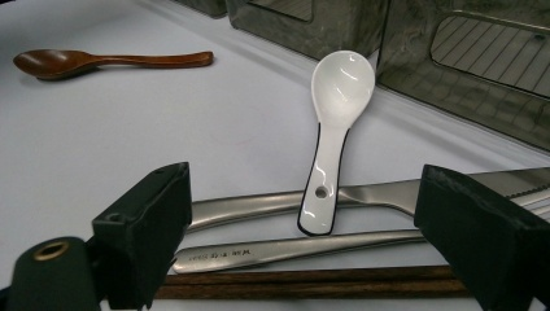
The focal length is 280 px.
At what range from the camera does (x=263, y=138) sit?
0.601 ft

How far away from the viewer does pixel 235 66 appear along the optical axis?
0.243 metres

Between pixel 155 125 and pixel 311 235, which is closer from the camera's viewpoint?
pixel 311 235

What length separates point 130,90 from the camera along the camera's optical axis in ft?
0.777

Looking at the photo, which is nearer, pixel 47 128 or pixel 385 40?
pixel 385 40

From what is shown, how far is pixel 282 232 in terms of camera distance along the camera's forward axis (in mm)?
139

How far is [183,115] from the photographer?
0.207m

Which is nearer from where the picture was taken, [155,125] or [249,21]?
[155,125]

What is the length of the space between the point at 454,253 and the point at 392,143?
0.104 meters

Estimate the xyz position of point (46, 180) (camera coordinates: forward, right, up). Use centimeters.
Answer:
(18.0, -14.7, -1.6)

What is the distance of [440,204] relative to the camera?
0.080 metres

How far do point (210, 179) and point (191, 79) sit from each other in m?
0.111

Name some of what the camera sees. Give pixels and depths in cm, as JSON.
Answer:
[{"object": "wooden spoon", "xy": [78, 61], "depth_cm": 25.4}, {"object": "knife", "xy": [389, 193], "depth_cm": 14.4}, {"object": "white soup spoon", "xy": [337, 122], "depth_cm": 17.1}, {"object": "fork handle", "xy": [273, 252], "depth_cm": 13.0}]

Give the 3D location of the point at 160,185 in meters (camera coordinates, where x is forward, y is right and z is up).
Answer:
(0.068, -0.028, -0.007)

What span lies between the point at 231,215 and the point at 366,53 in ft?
0.546

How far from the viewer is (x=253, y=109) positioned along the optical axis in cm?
20.3

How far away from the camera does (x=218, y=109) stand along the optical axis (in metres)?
0.207

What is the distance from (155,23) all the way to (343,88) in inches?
9.79
